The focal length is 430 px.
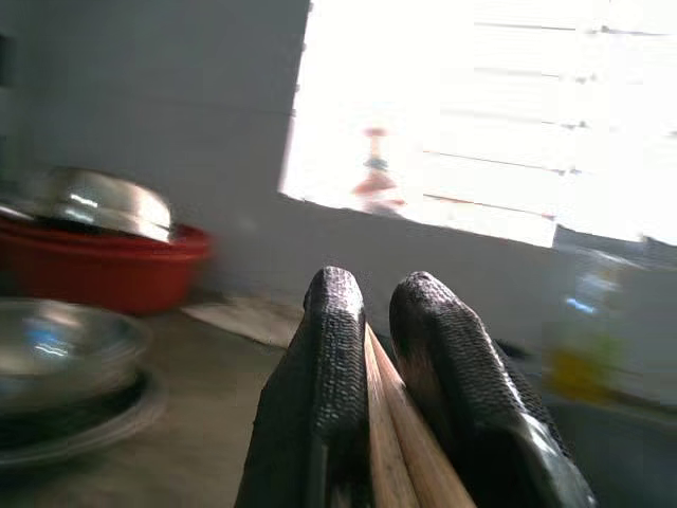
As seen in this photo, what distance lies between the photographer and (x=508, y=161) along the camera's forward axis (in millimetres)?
754

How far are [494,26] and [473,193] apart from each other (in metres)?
0.286

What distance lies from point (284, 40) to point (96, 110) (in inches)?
15.62

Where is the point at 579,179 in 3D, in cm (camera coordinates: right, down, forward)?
(39.7, -11.7, 70.7)

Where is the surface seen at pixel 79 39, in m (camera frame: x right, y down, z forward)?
(-0.514, -0.416, 0.846)

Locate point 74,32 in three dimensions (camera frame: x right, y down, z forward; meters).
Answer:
(-0.525, -0.431, 0.847)

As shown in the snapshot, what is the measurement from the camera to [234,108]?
799 mm

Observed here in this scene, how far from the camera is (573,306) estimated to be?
1.852 feet

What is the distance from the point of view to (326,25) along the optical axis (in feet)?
2.555

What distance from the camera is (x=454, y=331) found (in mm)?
70

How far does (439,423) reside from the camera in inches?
2.51

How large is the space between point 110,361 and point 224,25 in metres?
0.718

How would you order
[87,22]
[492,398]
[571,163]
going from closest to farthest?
[492,398] < [571,163] < [87,22]

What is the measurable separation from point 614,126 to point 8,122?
113.6 centimetres

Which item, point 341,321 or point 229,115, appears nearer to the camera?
point 341,321

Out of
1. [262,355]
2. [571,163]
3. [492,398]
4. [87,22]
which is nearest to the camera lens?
[492,398]

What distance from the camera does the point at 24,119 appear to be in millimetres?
880

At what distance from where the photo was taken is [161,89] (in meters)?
0.819

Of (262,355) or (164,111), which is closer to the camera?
(262,355)

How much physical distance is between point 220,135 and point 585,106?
0.634 m

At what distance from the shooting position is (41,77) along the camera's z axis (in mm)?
868

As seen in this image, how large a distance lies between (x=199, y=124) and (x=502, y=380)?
84.1 centimetres

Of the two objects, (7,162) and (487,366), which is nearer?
(487,366)
